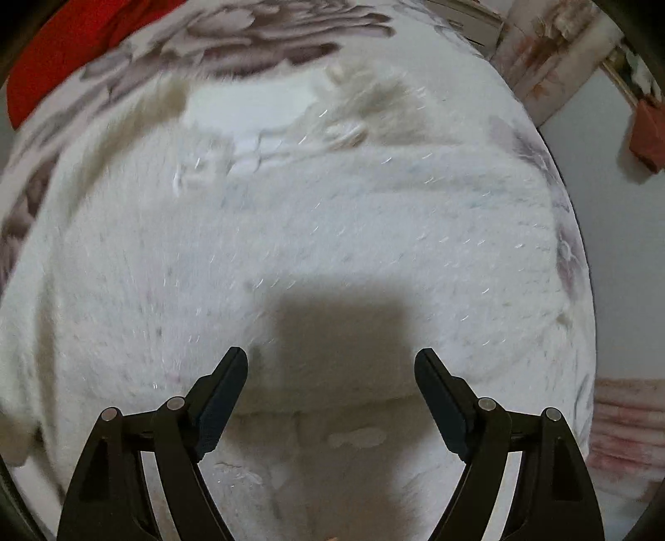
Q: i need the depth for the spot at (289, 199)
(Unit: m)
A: 0.126 meters
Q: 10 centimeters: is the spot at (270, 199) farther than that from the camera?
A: Yes
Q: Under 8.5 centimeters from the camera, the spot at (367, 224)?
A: No
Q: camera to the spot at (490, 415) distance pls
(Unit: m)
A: 0.061 meters
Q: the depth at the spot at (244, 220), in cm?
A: 12.2 centimeters
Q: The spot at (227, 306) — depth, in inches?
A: 4.5 inches
